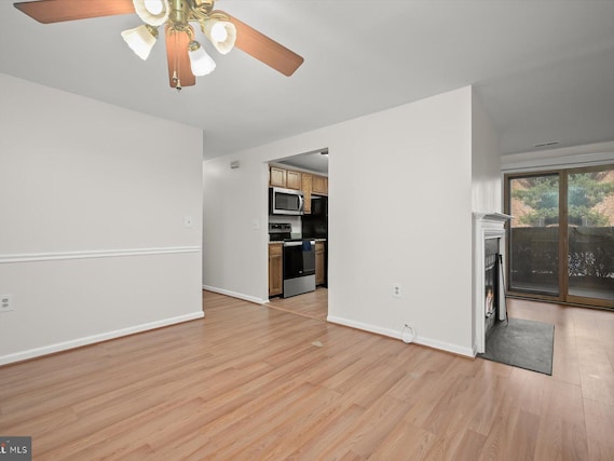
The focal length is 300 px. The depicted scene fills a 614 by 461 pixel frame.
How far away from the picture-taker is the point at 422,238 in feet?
9.57

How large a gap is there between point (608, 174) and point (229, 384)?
231 inches

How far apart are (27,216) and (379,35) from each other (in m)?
3.17

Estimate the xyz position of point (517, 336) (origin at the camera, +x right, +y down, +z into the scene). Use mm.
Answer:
(2213, 1113, 3173)

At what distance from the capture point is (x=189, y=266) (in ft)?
12.1

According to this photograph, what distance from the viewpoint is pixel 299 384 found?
7.10 feet

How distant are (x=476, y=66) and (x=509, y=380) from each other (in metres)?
2.41

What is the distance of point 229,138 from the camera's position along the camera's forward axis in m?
4.16

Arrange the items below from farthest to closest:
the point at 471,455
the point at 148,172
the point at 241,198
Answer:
the point at 241,198, the point at 148,172, the point at 471,455

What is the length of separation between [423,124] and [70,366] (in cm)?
378

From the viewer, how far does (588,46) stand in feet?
6.89

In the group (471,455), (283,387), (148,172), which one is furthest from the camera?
(148,172)

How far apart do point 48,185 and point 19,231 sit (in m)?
0.46

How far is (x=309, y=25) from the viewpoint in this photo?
6.06 ft

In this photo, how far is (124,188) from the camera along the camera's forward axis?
3.12 m

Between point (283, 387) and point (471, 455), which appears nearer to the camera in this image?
point (471, 455)

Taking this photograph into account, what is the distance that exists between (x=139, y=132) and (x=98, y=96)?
484 mm

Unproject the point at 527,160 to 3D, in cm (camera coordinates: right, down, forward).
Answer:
(364, -116, 500)

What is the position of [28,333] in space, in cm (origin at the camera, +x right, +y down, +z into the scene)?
(-240, 88, 252)

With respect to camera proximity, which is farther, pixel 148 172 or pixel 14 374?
pixel 148 172

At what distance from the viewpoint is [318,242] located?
5641 millimetres

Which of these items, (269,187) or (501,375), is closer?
(501,375)

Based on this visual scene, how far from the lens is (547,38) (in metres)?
2.00
